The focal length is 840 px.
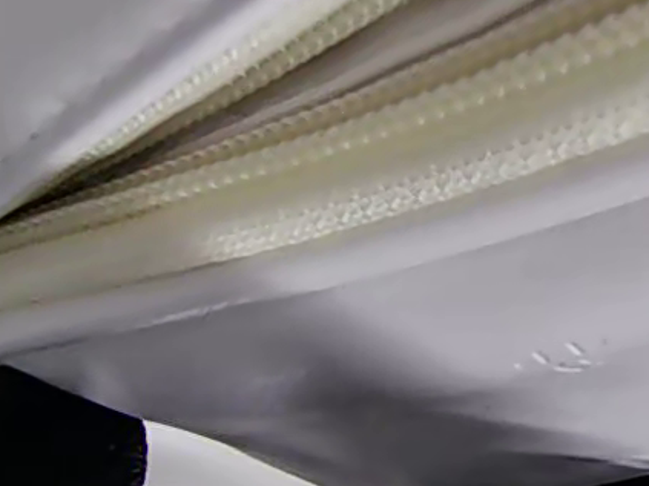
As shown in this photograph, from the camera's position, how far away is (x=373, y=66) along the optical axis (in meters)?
0.06

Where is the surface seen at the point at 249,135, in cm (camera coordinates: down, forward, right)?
(-0.9, 6.9, -0.6)

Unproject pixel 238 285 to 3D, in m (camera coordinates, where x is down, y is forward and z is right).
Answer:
(0.003, 0.069, -0.006)

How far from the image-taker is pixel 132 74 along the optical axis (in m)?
0.07

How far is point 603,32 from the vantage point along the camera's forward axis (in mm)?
53

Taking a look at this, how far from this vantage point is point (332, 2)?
6.1cm

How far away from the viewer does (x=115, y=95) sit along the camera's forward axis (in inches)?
2.72

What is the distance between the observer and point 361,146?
0.06 meters

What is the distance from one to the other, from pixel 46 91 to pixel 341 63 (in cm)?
2.5

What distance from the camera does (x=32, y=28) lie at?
7.4 centimetres

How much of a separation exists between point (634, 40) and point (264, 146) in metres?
0.03

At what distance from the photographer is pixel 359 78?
0.213 ft

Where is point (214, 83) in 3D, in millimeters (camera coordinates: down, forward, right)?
(-12, 68, -8)

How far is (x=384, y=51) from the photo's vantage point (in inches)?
2.51
